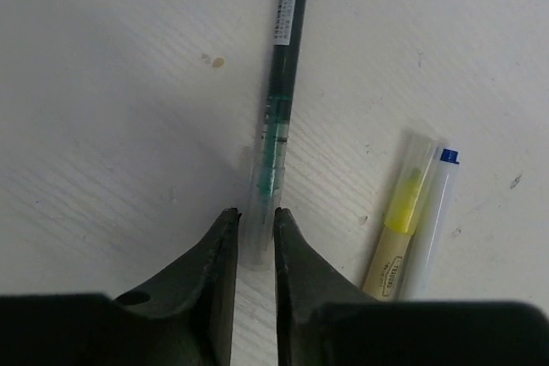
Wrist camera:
In the real world, the longest dimension of the pen cap near (423, 152) is about 4 cm.
The estimated width of the pen cap near (423, 152) is 1 cm.
Measured from the camera, the green pen is 15 cm away.
